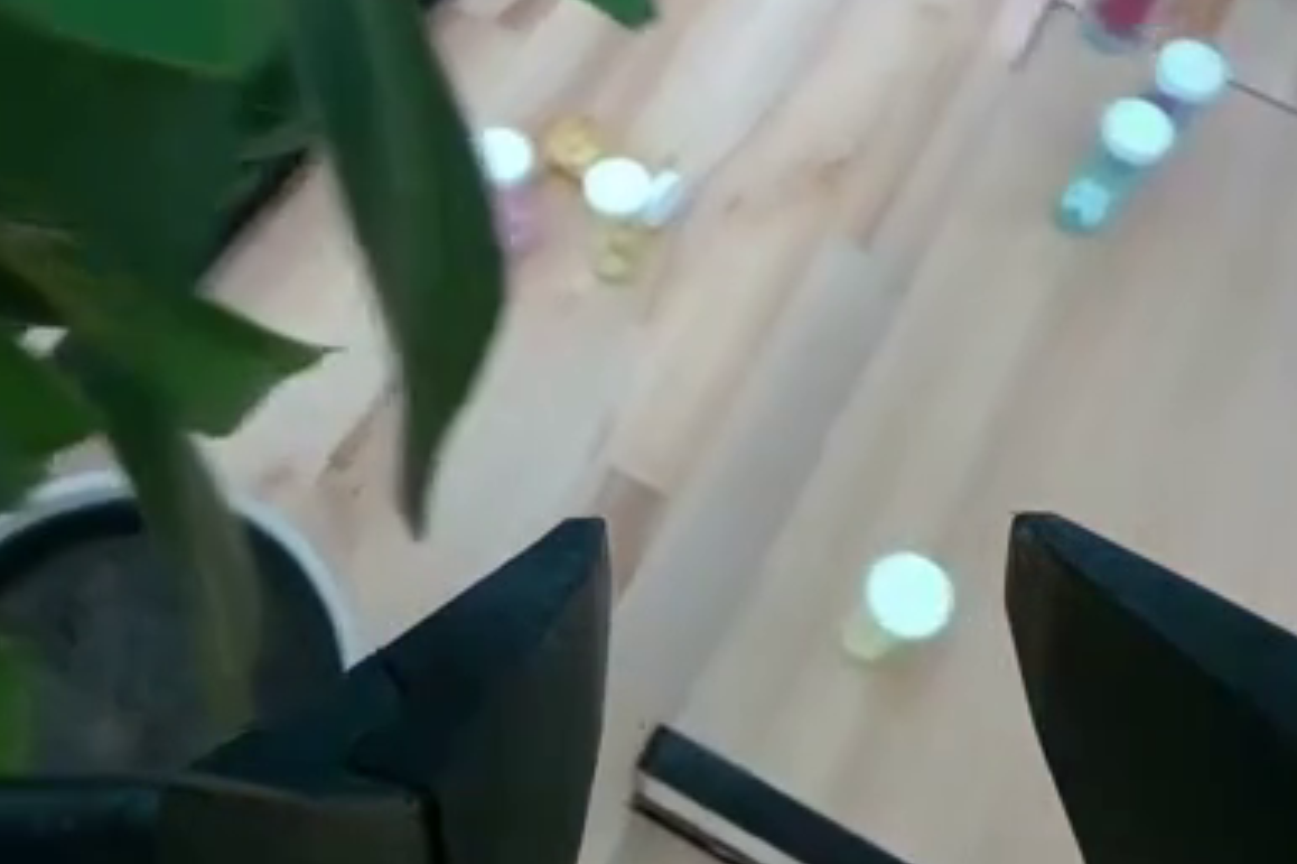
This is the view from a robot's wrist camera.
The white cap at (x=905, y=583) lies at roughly 0.333 meters from the camera.
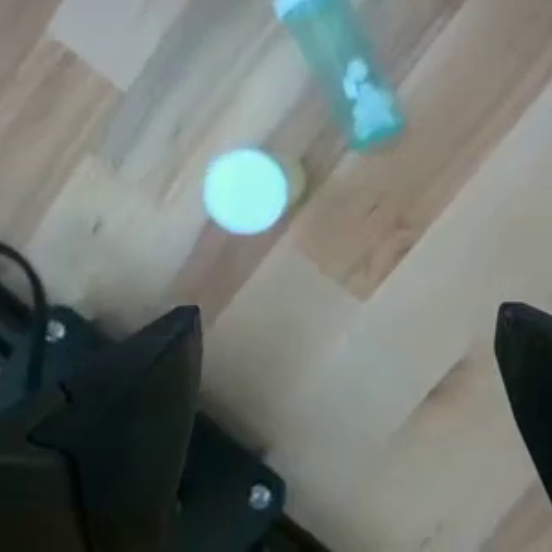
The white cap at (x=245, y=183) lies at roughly 0.179 meters from the camera.
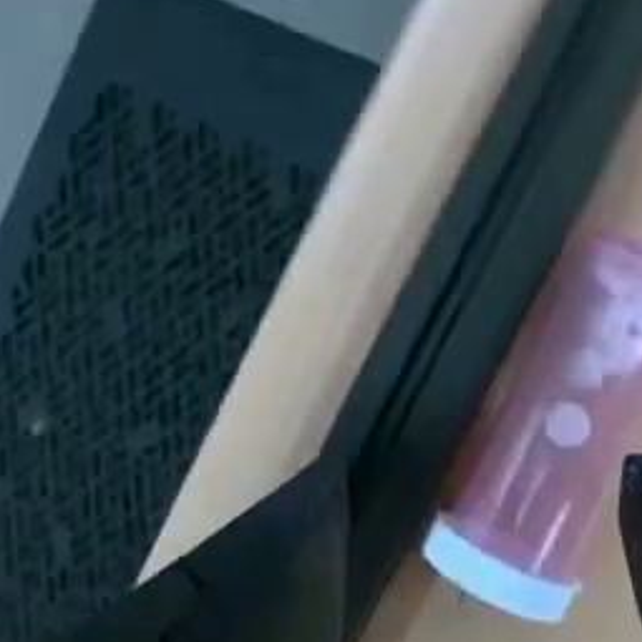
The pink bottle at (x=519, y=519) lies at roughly 0.154 meters from the camera.
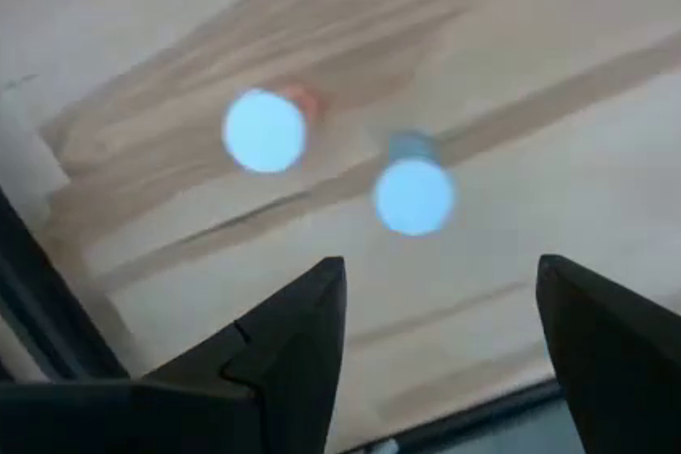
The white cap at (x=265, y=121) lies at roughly 0.167 meters from the camera.
